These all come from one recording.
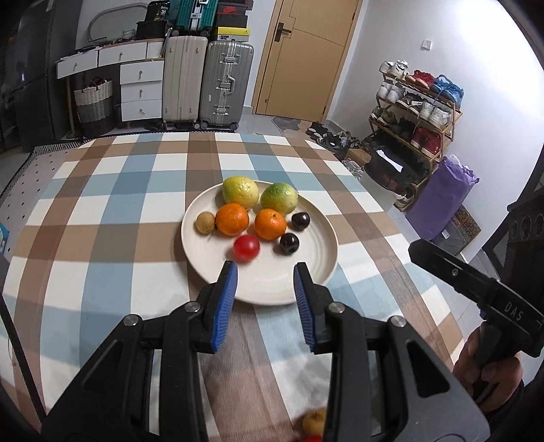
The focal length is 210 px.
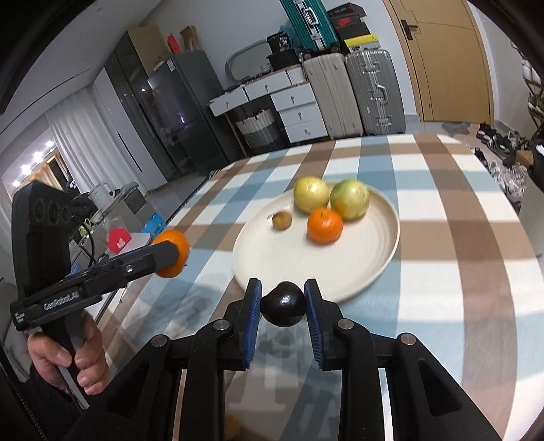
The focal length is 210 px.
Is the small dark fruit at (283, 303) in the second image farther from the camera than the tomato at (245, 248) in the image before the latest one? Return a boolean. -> false
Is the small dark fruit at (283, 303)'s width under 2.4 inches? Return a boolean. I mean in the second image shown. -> true
